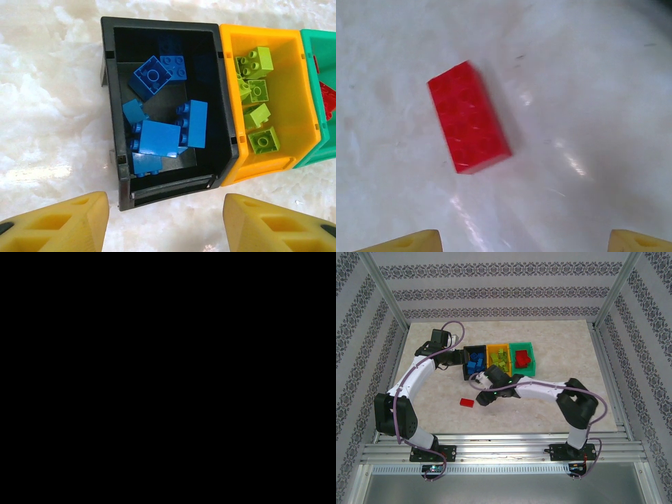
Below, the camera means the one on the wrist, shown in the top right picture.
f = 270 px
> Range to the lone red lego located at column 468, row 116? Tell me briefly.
The lone red lego located at column 468, row 116 sits about 160 mm away.
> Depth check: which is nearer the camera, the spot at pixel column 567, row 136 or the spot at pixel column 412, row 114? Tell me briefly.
Going with the spot at pixel column 567, row 136.
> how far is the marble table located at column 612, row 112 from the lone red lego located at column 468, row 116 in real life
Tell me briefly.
Best guess: 84 mm.
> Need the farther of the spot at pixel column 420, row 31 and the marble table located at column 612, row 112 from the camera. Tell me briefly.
The spot at pixel column 420, row 31, it's more distant.
